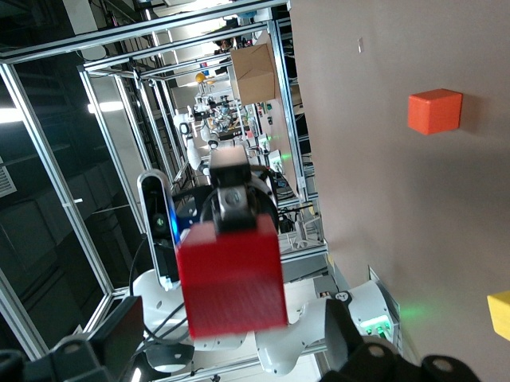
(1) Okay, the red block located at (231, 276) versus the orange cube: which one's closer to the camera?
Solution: red block
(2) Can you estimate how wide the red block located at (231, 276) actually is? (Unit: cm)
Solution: 5.3
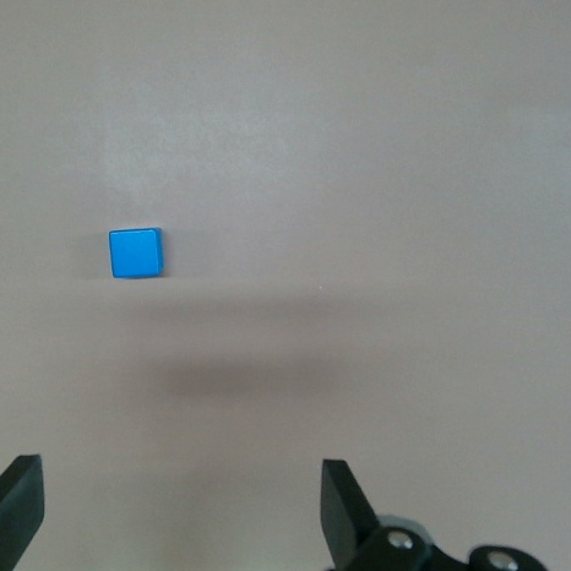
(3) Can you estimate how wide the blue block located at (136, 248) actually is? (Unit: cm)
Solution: 5.4
